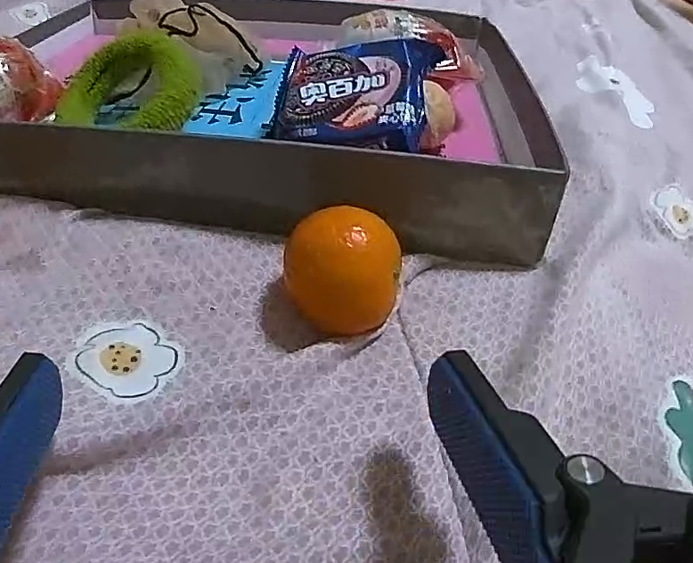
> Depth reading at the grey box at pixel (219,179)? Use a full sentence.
The grey box at pixel (219,179) lies at roughly 18.5 cm from the camera.
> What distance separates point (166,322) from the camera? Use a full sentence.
Seen from the camera, point (166,322) lies at a depth of 16.6 cm.
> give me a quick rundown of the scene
A gripper with two blue-padded jaws is open over a pale pinkish cloth printed with white flowers. An orange fruit sits on the cloth between the jaws and a shallow open box. The box holds a fuzzy green ring, some packaged snacks and a few other items.
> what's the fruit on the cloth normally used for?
It's normally peeled and eaten or squeezed for juice.
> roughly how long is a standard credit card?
About 8.6 cm
